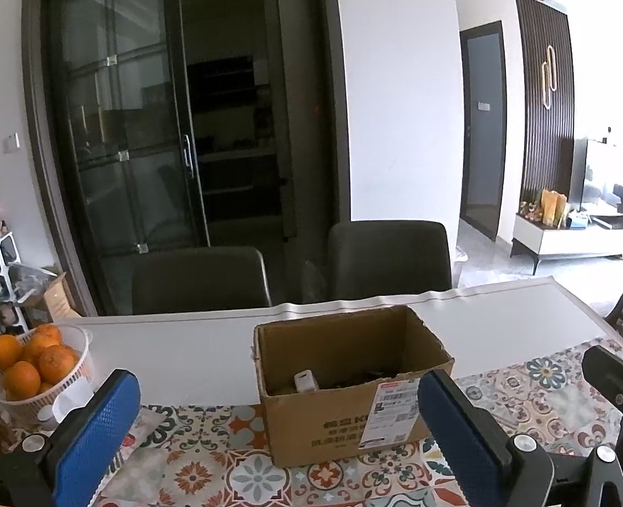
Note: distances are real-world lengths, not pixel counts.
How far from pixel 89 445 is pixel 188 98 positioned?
1620mm

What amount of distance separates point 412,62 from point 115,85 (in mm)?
1414

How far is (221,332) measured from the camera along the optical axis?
700 mm

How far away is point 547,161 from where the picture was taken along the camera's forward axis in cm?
237.8

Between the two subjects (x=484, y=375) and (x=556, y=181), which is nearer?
(x=484, y=375)

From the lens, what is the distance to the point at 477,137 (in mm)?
3449

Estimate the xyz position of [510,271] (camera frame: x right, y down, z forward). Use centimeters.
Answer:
(164.7, 12.3, 243.6)

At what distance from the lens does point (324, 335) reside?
1.606 ft

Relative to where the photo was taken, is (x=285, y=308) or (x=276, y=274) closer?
(x=285, y=308)

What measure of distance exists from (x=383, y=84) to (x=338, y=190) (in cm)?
54.9

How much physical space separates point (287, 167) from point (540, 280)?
131.6 centimetres

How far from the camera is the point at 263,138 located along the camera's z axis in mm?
3159

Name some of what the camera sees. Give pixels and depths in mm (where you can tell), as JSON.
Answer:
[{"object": "white plastic mesh basket", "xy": [76, 369]}, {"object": "bench", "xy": [183, 348], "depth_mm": 647}, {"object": "cardboard box", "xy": [350, 386]}, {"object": "dark glass sliding door", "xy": [122, 122]}, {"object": "white shipping label", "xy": [391, 411], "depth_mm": 378}, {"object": "cloth", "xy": [260, 501], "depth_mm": 349}]

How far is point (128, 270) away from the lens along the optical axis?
1714mm

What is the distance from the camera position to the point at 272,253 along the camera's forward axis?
2716 millimetres

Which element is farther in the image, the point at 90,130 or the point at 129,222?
the point at 129,222

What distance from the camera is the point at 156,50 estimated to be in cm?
126.8

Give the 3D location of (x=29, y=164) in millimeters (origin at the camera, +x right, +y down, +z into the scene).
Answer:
(-1452, -508, 1270)
